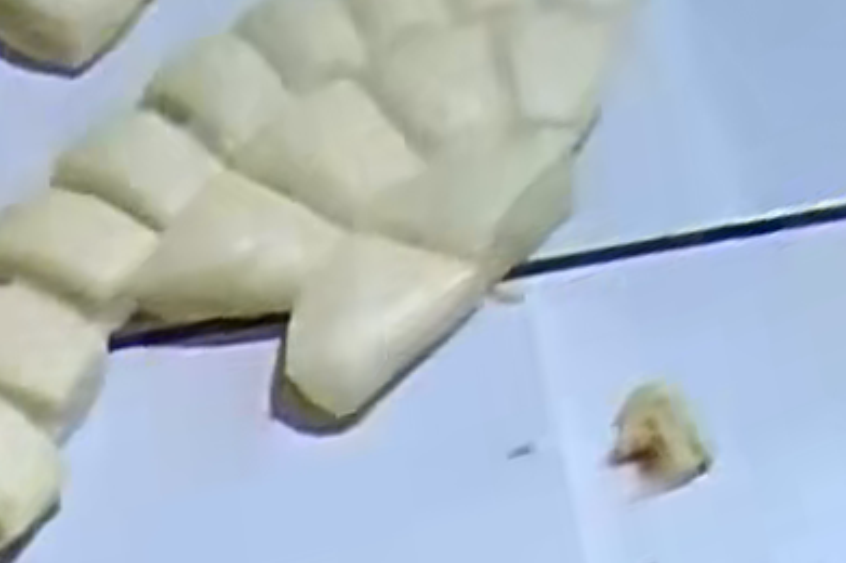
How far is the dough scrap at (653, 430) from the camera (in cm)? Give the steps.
Edges: (659, 381), (659, 492)
Physical size: about 2.7 cm
Size in pixels = 492 - 381 = 111 px
Focal length: about 1660 px
Distance from the camera = focal length * physical size / size in pixels = 1660 * 2.7 / 111 = 40.4 cm
